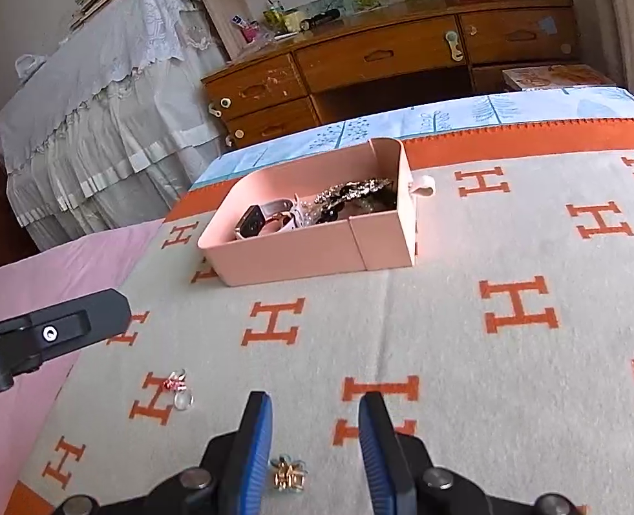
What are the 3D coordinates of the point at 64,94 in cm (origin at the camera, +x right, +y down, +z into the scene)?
(-113.3, -78.0, 142.5)

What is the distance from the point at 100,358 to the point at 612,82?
105.4cm

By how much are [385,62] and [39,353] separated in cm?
115.0

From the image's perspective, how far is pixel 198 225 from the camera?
18.37 inches

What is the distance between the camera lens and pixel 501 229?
27.8cm

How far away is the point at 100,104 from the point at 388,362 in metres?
1.59

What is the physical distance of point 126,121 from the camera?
1291 mm

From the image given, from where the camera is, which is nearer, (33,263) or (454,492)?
(454,492)

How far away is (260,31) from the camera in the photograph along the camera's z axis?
141.0 centimetres

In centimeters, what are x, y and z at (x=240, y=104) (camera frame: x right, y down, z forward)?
(-25.4, -52.2, 125.2)

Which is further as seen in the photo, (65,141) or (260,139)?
(65,141)

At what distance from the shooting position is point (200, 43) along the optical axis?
1.31m

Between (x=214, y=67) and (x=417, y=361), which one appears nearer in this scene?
(x=417, y=361)

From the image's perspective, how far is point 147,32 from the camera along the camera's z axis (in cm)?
118.4

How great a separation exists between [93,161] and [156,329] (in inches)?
56.21

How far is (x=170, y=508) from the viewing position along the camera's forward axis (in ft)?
0.20

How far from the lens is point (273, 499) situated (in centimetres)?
18.4

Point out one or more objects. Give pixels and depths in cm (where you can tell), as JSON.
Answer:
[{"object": "gold earring", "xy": [289, 477], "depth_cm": 17.9}, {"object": "pink box", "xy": [307, 249], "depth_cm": 29.7}, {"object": "rings", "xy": [179, 388]}]
